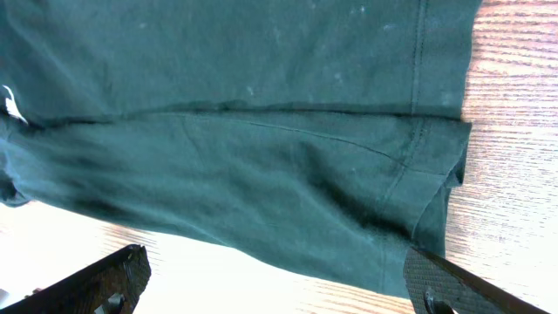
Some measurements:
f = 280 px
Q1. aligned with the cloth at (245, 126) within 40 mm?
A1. yes

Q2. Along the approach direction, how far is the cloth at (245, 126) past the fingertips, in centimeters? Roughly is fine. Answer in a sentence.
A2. Looking down the gripper's axis, the fingertips are behind the cloth at (245, 126) by 12 cm.

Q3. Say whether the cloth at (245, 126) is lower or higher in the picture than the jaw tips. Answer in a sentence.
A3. In the picture, the cloth at (245, 126) appears higher than the jaw tips.

